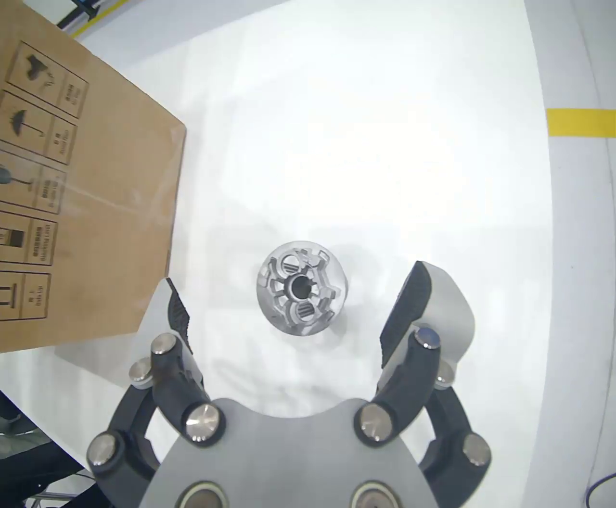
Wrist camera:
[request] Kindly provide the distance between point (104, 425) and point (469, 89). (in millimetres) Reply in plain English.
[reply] It comes to 528 millimeters.
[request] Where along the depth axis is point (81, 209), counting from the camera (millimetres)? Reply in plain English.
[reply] 174 millimeters from the camera.
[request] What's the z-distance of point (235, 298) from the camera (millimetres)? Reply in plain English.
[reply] Roughly 224 millimeters from the viewpoint.
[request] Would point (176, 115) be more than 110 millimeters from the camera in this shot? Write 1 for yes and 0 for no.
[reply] 1
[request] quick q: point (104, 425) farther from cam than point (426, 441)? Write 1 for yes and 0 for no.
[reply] 1
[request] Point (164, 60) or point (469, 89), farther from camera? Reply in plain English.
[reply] Point (164, 60) lies farther out.
